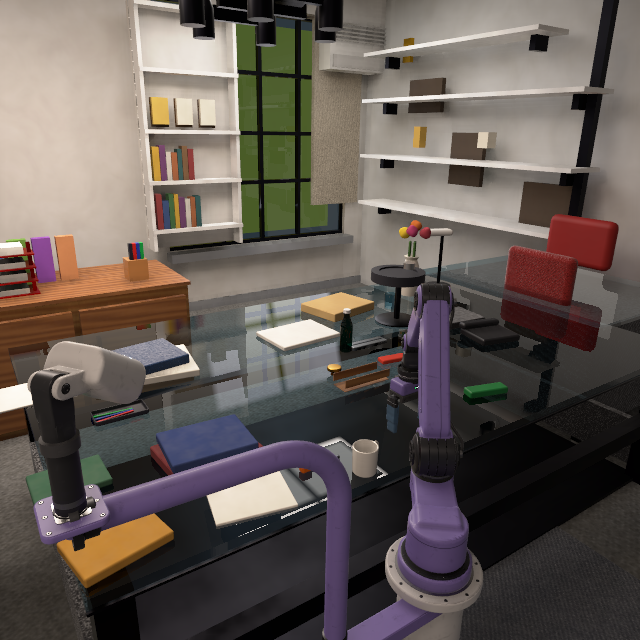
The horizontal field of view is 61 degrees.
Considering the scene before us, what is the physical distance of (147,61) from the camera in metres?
4.26

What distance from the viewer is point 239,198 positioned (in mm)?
4860

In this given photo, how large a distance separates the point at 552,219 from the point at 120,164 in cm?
345.6

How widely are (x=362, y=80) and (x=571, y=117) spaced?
2.44 metres

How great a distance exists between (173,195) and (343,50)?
2.20 m

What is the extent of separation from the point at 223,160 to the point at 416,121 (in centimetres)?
189.5

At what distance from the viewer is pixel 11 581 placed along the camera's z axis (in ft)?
6.95

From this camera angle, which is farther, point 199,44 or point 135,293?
point 199,44

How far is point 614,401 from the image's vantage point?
325.6 centimetres

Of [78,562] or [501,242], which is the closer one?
[78,562]

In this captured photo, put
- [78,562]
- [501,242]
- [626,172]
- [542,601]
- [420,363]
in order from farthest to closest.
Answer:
[501,242] → [626,172] → [542,601] → [78,562] → [420,363]

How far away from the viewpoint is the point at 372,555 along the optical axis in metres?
1.76

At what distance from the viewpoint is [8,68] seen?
155.93 inches

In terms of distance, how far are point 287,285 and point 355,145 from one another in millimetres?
1664

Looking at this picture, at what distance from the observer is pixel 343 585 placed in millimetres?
736

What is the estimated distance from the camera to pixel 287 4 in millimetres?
2319

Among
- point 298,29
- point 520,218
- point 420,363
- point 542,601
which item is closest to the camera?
point 420,363

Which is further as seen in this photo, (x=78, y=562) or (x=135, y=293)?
(x=135, y=293)

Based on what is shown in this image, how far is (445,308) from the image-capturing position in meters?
1.02

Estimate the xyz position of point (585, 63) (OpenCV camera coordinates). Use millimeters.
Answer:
(1856, -1793, 3769)

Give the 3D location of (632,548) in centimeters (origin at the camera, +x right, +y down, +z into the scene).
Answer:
(135.6, 99.2, 234.0)

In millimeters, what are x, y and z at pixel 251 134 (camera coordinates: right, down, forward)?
(-658, -1781, 5176)

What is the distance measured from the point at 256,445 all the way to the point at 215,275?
391.6 centimetres
